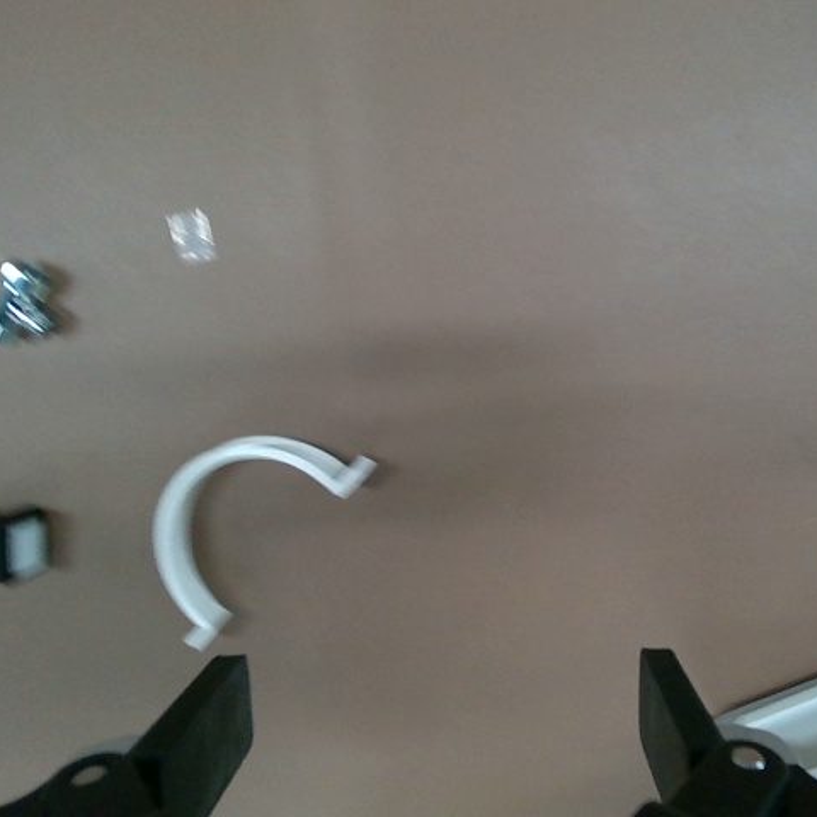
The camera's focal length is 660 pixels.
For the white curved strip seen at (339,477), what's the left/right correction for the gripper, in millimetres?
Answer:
Left by 93 mm
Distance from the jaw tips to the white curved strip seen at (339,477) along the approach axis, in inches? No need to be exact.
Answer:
11 in
